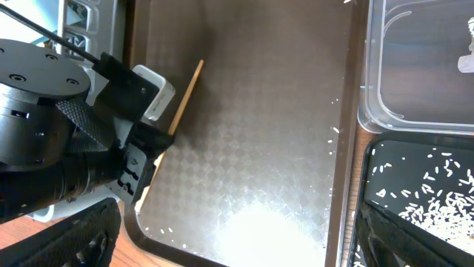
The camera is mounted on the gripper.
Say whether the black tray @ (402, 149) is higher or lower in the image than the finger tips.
In the image, the black tray @ (402, 149) appears higher than the finger tips.
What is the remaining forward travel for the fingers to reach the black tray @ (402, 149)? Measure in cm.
Ignoring sideways offset, the black tray @ (402, 149) is ahead of the fingertips along the approach axis by 13.0 centimetres.
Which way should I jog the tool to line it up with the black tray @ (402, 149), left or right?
To bring the tool in line with the black tray @ (402, 149), nudge it right.
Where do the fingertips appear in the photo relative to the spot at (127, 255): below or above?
In the photo, the fingertips are above the spot at (127, 255).
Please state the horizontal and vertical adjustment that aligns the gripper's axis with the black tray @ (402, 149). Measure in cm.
The in-plane displacement from the gripper axis to the black tray @ (402, 149) amounts to 16.0 centimetres right and 3.8 centimetres down.
